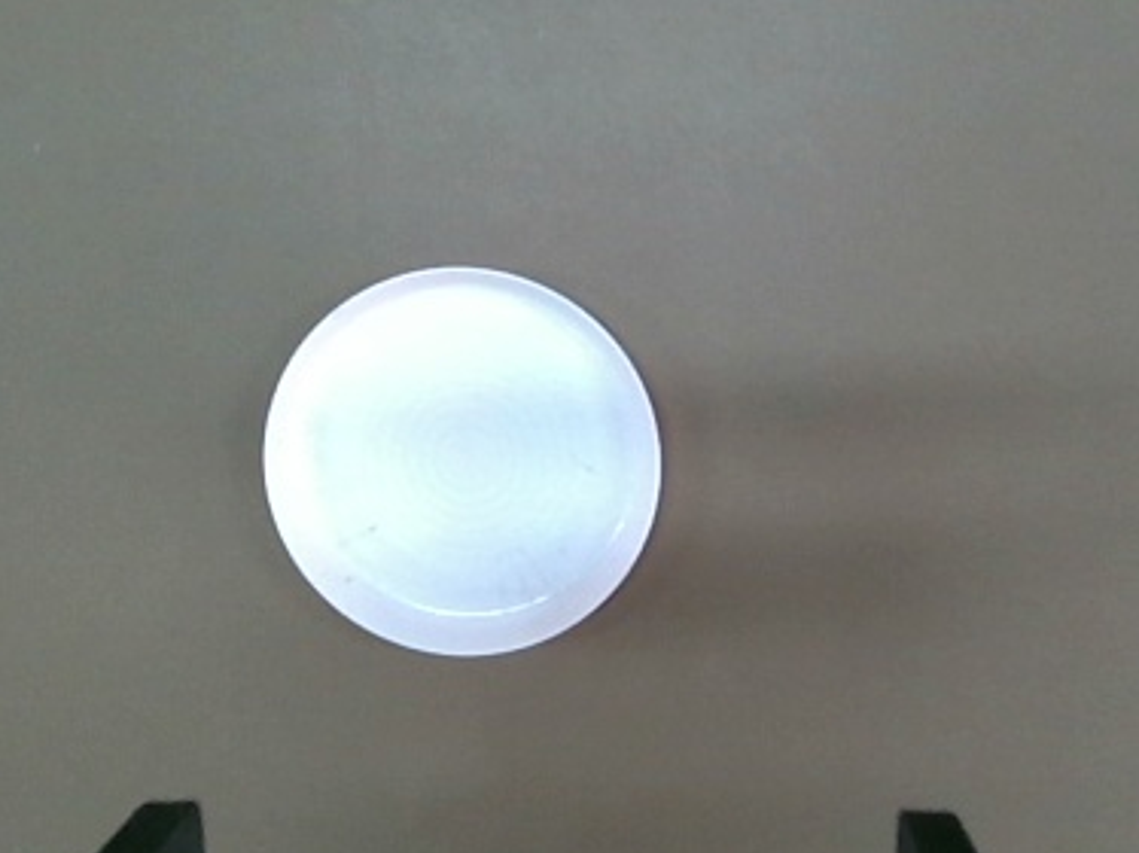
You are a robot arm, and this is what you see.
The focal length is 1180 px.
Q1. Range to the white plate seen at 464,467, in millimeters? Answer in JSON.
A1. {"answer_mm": 558}

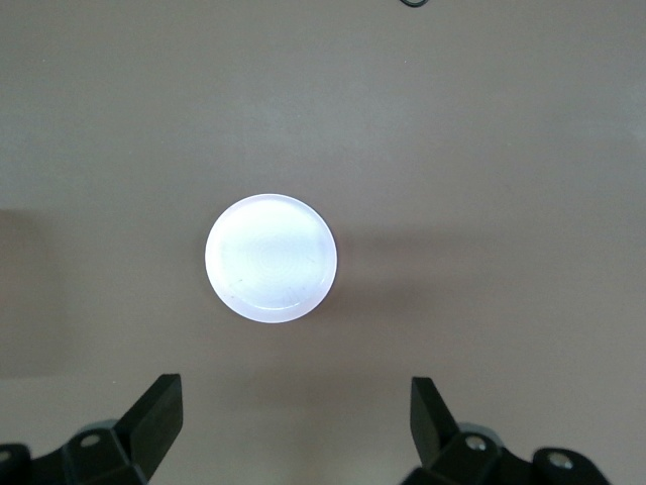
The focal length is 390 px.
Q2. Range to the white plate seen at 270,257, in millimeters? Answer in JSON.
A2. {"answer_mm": 557}

